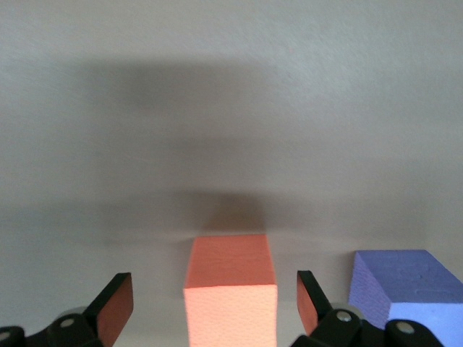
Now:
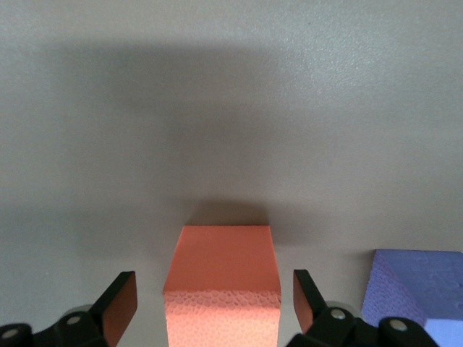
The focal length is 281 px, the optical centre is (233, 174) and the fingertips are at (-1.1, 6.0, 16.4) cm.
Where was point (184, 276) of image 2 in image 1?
[199, 275]
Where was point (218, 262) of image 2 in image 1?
[226, 264]
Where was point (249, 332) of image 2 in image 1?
[252, 319]
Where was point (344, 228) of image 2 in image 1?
[328, 233]
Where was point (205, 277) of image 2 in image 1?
[216, 277]
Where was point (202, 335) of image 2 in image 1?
[216, 323]
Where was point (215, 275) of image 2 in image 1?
[224, 275]
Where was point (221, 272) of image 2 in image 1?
[229, 272]
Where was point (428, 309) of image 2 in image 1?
[393, 295]
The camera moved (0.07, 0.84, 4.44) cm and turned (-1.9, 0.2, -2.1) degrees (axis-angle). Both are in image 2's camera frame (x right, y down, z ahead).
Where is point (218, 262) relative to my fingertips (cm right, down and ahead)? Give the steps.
Match in image 1: (226, 264)
Lens distortion: small
Corrected for the turn = (226, 264) rotated by (1.9, -0.2, 2.1) degrees = (222, 254)
Shift in y = 254 − 262 = -8 px, too small to triangulate
Depth ≈ 15.9 cm
Right of the camera = (x − centre x) × depth ÷ focal length = (218 − 233) × 15.9 ÷ 281 = -0.8 cm
Down from the camera = (y − centre y) × depth ÷ focal length = (262 − 174) × 15.9 ÷ 281 = 5.0 cm
Offset = (right, down, depth) − fingertips = (-0.8, 5.0, 15.9) − (-1.1, 6.0, 16.4) = (0.3, -1.0, -0.5) cm
Between the fingers? maybe
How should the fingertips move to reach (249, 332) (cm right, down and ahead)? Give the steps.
Match in image 1: (252, 319)
Lens distortion: small
Corrected for the turn = (252, 319) rotated by (1.9, -0.2, 2.1) degrees = (246, 308)
Shift in y = 308 − 332 = -24 px
Pixels from centre = 308 − 174 = 134 px
Depth = (focal length × move down − pixels from centre × move ahead) ÷ shift = (281 × 0.84 − 134 × 4.44) ÷ (-24) = (236.04 − 594.96) ÷ (-24) = -358.92 ÷ (-24) = 15.0 cm
Right of the camera = (x − centre x) × depth ÷ focal length = (249 − 233) × 15.0 ÷ 281 = 0.9 cm
Down from the camera = (y − centre y) × depth ÷ focal length = (332 − 174) × 15.0 ÷ 281 = 8.4 cm
Offset = (right, down, depth) − fingertips = (0.9, 8.4, 15.0) − (-1.1, 6.0, 16.4) = (2.0, 2.4, -1.4) cm
Between the fingers? no
